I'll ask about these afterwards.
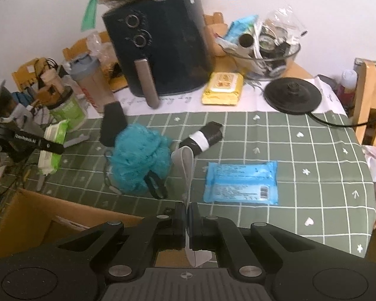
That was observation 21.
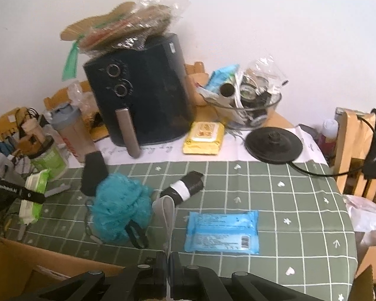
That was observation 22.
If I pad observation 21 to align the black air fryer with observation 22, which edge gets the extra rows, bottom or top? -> Top.
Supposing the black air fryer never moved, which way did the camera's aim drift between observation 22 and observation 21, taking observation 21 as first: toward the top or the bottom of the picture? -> The top.
